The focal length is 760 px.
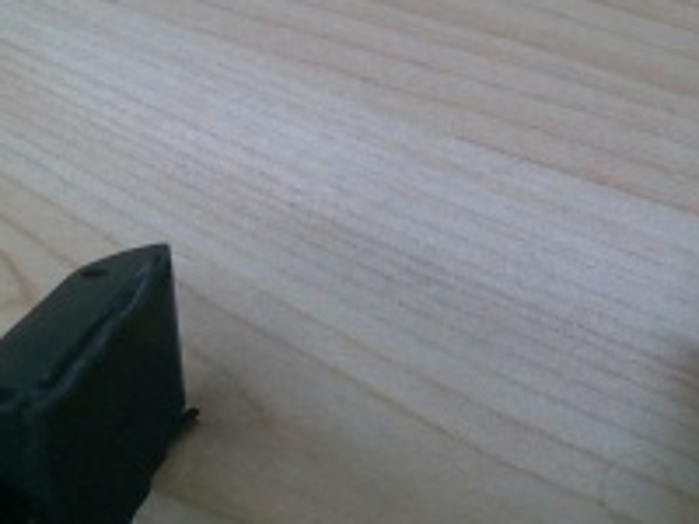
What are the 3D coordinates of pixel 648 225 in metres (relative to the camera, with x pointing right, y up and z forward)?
(0.046, 0.006, 0.114)

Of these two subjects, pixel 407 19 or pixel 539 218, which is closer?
pixel 539 218

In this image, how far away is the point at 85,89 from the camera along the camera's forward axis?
13.2 centimetres

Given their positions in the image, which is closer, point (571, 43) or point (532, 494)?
point (532, 494)

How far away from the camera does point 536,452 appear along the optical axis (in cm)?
10.0

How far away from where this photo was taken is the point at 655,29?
0.433ft

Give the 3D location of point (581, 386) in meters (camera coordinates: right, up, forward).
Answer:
(0.032, -0.017, 0.103)

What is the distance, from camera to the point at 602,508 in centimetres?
9.6

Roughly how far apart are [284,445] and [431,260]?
0.034 meters

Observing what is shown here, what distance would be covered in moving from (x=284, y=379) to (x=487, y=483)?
3.0 cm

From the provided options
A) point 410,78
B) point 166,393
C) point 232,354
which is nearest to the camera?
point 166,393

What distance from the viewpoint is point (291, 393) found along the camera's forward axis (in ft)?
0.345

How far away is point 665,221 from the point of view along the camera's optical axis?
0.114m

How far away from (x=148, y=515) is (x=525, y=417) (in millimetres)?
50

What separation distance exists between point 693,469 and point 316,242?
0.061m

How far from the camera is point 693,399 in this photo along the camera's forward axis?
10.1 cm

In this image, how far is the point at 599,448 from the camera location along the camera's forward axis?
99 mm

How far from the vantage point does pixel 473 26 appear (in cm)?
13.4

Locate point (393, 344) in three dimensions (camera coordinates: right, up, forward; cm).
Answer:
(0.6, -1.1, 10.8)

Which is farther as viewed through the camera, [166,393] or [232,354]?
[232,354]

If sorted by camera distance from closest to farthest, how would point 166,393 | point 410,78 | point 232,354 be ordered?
point 166,393 < point 232,354 < point 410,78

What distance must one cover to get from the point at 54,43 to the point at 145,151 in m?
0.031

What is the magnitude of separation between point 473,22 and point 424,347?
0.063 meters
